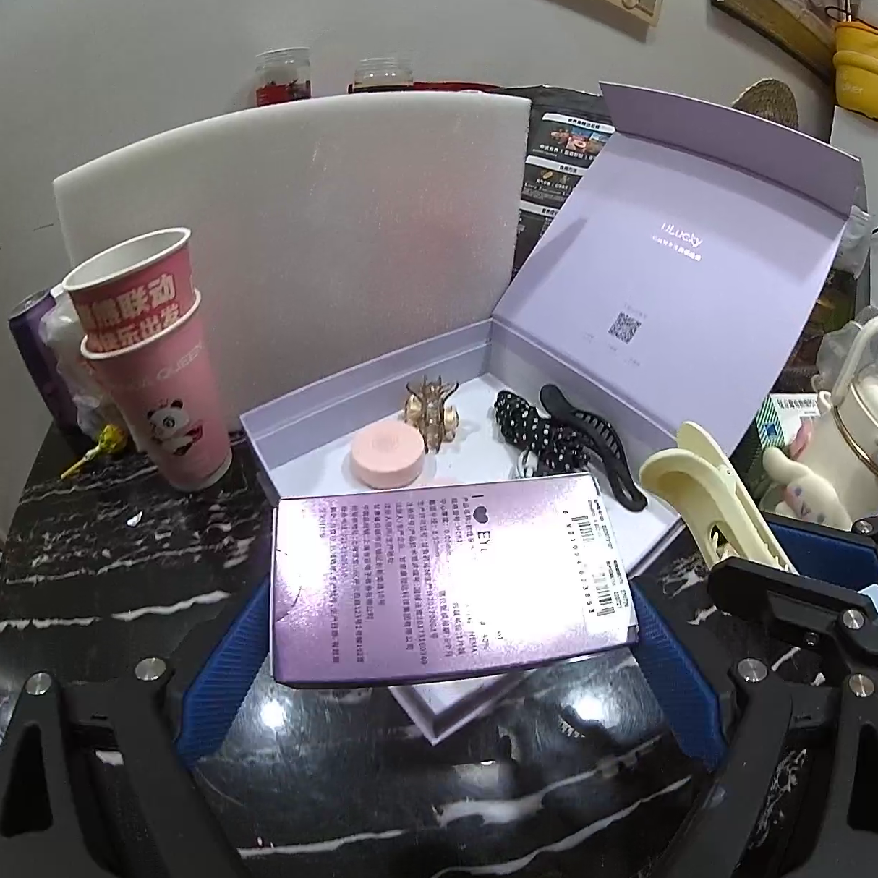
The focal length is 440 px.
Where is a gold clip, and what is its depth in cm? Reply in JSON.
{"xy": [432, 411], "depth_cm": 31.6}
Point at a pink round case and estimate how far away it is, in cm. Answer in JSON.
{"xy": [386, 456], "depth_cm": 29.2}
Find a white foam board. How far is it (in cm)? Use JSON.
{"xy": [305, 252], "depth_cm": 27.2}
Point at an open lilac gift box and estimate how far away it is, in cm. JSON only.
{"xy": [320, 426], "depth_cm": 31.3}
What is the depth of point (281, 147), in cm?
21.8
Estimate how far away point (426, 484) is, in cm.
30.3
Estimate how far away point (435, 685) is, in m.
0.160
